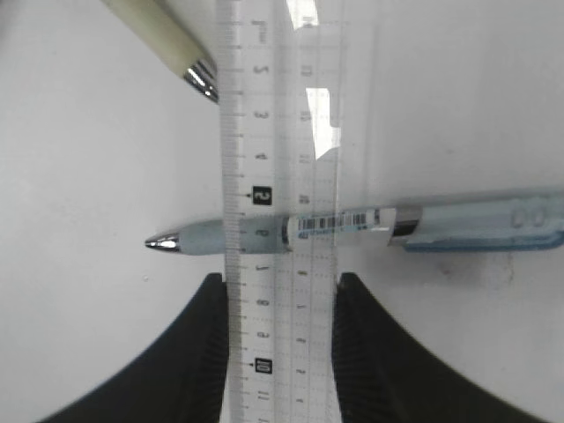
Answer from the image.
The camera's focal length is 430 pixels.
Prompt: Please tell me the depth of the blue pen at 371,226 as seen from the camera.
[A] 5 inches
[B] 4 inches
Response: A

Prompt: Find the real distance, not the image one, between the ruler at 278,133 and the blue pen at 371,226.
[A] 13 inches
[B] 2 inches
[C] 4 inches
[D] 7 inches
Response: B

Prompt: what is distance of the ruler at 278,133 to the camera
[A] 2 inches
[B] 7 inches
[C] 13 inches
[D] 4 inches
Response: D

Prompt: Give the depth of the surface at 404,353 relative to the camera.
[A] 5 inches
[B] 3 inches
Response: B

